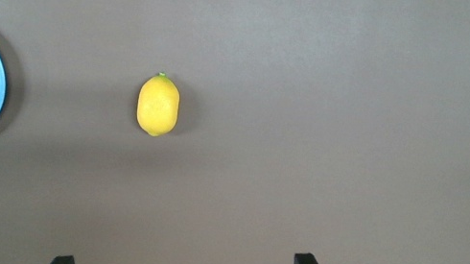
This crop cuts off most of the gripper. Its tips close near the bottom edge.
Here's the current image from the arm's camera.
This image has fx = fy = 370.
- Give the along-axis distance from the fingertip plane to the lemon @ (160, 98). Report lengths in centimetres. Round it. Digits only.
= 37
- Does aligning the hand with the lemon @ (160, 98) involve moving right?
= no
